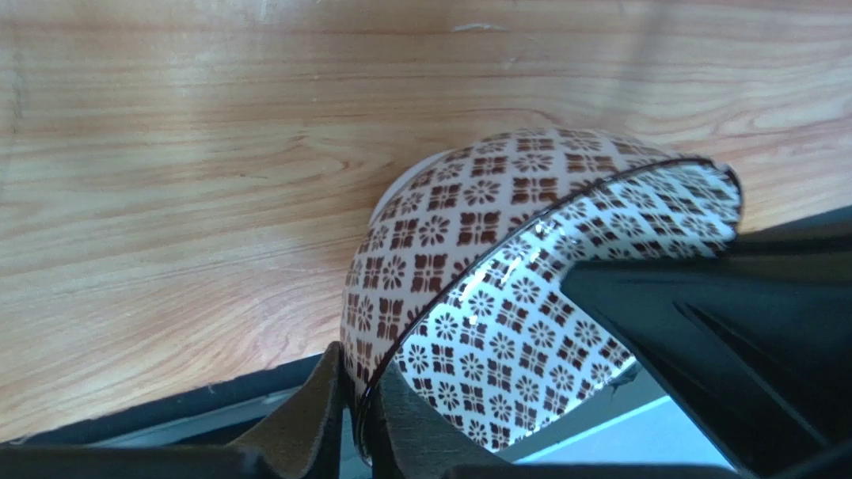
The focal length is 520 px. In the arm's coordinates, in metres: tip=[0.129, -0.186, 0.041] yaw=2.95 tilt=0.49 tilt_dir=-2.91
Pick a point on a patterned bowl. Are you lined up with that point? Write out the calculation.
Patterned bowl: at (545, 199)
Where the gripper would land: (309, 279)
Gap right in the image ≈ 0.028 m
Gap up in the image ≈ 0.058 m
Image right, in the arm's axes = (cos(yaw), sin(yaw)) = (cos(2.95), sin(2.95)) = (-0.982, 0.190)
Image up, in the arm's axes = (-sin(yaw), cos(yaw)) = (-0.190, -0.982)
Move = gap right · image right + gap up · image up = 0.028 · (-0.982, 0.190) + 0.058 · (-0.190, -0.982) = (-0.039, -0.052) m
Goal = tip + move = (0.129, -0.186) + (-0.039, -0.052) = (0.090, -0.238) m
Distance to move = √((-0.039)² + (-0.052)²) = 0.065 m
Lined up (within 0.02 m)? 0.065 ≥ 0.02, so no
